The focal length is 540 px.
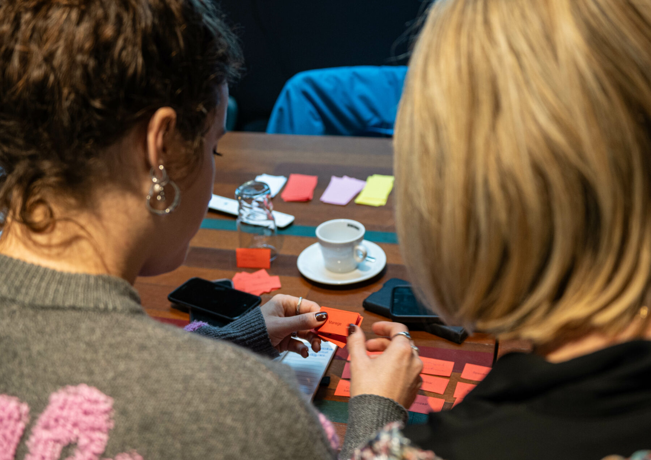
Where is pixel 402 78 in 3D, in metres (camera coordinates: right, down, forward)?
(0.38, -0.75, 2.67)

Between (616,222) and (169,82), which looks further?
(169,82)

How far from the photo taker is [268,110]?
4.07 metres

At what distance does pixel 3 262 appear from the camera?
73 cm

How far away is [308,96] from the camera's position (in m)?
2.60

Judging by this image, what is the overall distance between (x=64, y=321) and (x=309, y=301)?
1.97ft

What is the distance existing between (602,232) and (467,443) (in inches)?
10.2

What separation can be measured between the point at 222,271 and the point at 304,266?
8.7 inches

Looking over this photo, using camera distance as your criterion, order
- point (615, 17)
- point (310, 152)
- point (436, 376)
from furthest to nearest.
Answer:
point (310, 152) → point (436, 376) → point (615, 17)

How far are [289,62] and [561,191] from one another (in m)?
3.60

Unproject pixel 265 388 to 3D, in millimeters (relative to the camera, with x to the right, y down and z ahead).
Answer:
(-73, 193, 658)

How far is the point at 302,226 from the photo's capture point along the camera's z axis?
1611 millimetres

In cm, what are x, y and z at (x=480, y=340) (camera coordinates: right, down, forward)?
(33, 23, 114)

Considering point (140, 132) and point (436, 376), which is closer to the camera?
point (140, 132)

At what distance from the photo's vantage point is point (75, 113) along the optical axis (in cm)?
66

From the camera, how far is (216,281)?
53.2 inches

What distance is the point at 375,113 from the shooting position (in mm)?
2697

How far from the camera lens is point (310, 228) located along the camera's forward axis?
160 cm

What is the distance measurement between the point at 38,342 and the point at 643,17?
0.76 meters

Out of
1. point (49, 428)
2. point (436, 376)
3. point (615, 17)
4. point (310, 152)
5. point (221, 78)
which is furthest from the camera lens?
point (310, 152)

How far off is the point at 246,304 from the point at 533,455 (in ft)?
2.72

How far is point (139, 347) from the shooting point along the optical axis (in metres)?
0.66

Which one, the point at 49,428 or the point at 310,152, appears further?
the point at 310,152
